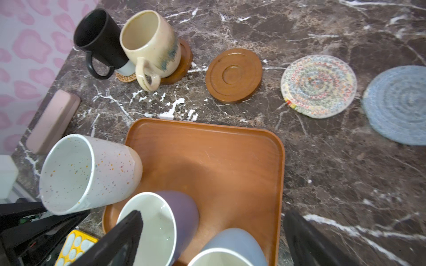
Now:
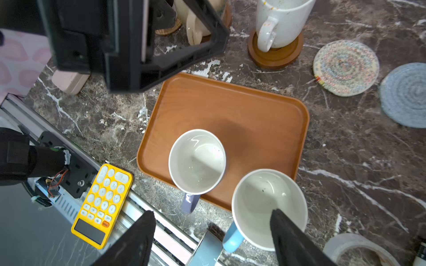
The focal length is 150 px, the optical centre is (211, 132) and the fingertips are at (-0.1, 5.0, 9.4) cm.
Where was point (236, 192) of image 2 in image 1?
out of view
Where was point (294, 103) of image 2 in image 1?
[265, 134]
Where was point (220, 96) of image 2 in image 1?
[186, 137]
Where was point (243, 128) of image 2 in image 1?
[214, 171]
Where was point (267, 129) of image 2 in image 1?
[239, 169]
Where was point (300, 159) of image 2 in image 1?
[282, 203]
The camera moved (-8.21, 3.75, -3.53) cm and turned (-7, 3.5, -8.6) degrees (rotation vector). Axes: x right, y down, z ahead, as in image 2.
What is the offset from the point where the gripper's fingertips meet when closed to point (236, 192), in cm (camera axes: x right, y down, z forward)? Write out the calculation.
Match in image 1: out of view, so can't triangulate
Depth by eye ≈ 18.5 cm
Right of the camera ≈ 3.1 cm
Down from the camera ≈ 7.0 cm
Offset = (right, down, depth) - fingertips = (3.1, 7.0, 18.5) - (-0.1, 5.0, 9.4) = (3.2, 2.0, 9.1) cm
Between the fingers? no
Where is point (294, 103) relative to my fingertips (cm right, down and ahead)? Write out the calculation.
Match in image 1: (265, 134)
Lens distortion: small
Without the rotation = (265, 134) rotated by (7, -3.5, 8.6) degrees = (255, 123)
Parallax in x = 255 - 294 = -39 px
Pixels from centre = 255 - 211 = 44 px
Depth = (focal length × move right - pixels from centre × move ahead) / parallax = (150 × (-8.21) - 44 × (-3.53)) / (-39) = (-1231.5 - (-155.32)) / (-39) = -1076.18 / (-39) = 27.6 cm
Right of the camera ≈ 15.3 cm
Down from the camera ≈ -5.1 cm
Offset = (right, down, depth) - fingertips = (15.3, -5.1, 27.6) - (-0.1, 5.0, 9.4) = (15.4, -10.1, 18.2) cm
Between the fingers? no
